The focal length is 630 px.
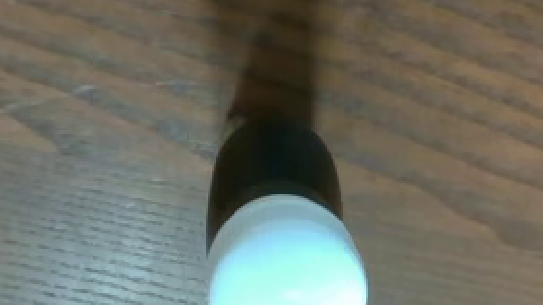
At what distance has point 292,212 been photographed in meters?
0.116

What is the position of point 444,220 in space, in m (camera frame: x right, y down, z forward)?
(0.064, 0.025, 0.231)

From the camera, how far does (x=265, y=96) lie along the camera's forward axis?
0.221 m

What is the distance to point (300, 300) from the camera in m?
0.112

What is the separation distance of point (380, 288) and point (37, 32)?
0.495 feet

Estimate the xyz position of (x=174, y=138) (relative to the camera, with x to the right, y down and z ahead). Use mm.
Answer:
(-34, -5, 222)

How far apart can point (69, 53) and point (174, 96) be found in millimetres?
38

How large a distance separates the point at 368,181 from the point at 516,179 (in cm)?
5.5

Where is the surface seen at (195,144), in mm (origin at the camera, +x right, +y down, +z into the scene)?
(-26, -3, 223)

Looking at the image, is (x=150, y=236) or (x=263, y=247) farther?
(x=150, y=236)

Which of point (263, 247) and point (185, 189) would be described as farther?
point (185, 189)

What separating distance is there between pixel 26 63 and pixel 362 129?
117mm

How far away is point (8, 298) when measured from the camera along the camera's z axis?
22.7 centimetres

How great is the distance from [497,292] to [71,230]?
0.160 meters

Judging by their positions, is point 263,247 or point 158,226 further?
point 158,226

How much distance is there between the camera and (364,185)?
0.228 metres

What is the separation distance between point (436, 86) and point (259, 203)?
12.4 cm

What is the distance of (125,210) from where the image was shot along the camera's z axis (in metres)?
0.225

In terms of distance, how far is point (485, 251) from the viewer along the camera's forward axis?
23.4 cm

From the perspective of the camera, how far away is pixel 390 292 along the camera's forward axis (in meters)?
0.234

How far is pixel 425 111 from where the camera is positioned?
0.738ft
